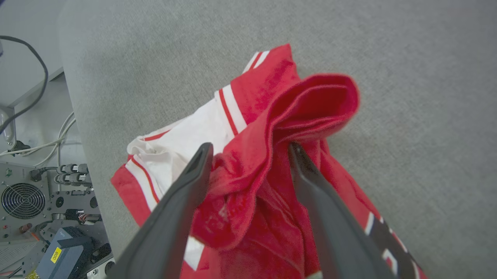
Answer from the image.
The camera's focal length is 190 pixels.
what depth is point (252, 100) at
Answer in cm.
14 cm
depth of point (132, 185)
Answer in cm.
17 cm
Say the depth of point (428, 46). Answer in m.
0.16 m
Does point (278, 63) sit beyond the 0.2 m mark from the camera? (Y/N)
N
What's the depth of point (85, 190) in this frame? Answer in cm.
41 cm
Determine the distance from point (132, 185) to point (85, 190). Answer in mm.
359 mm
